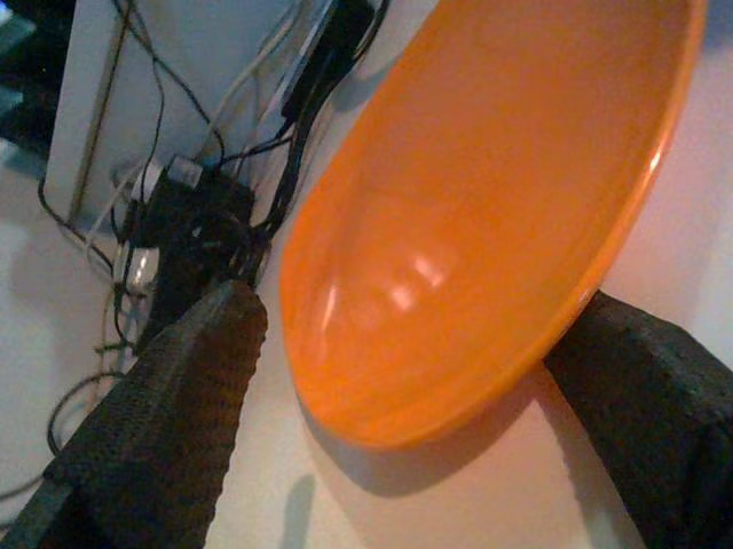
Which one is deeper in the image, point 711,259 or point 55,412?
Answer: Point 55,412
What is the distance between the camera and point 631,446? Say it as you would aloud.
Answer: Three inches
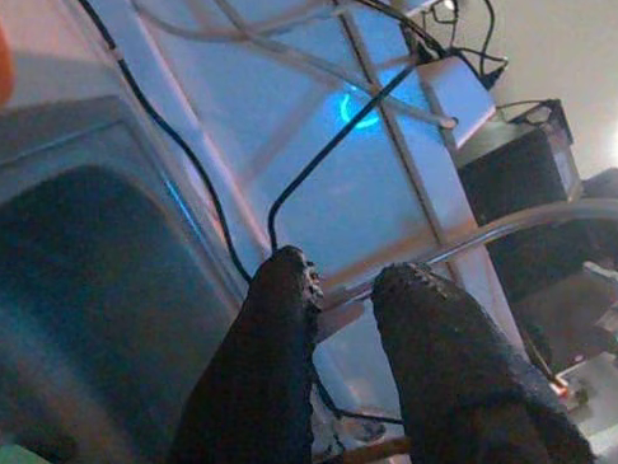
Which one is deeper in the image, point 248,215 or point 298,314?
Answer: Point 248,215
What is the distance between the camera and point 464,272? Say it as you would aloud.
Answer: Nineteen inches
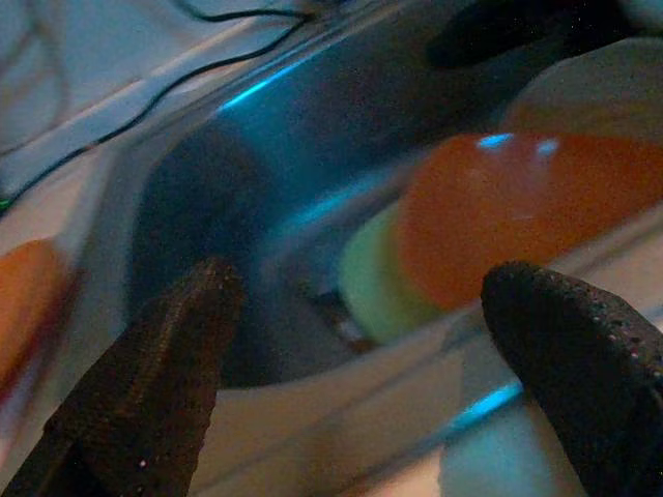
Which one is deeper in the image, point 334,18 or point 520,473?
Answer: Point 334,18
What is the distance between the camera and point 429,451? Say it as you would aloud.
Answer: Four inches
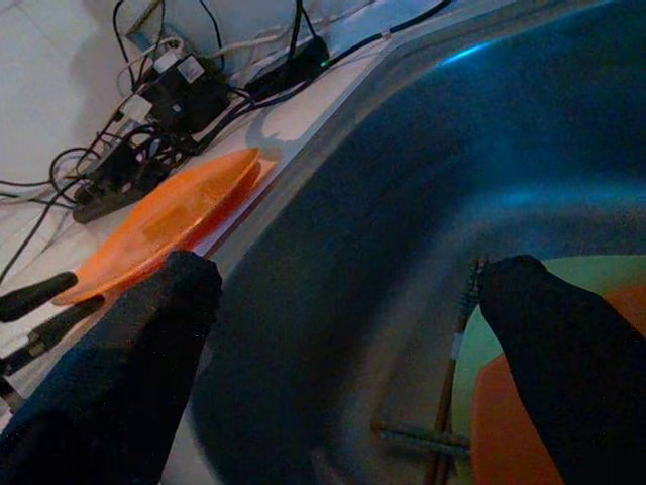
Which one is deeper in the image, point 181,349 or point 260,231?
Answer: Point 260,231
What is the distance between the camera and point 32,197? Say it as you would aloud.
Answer: Twenty-nine inches
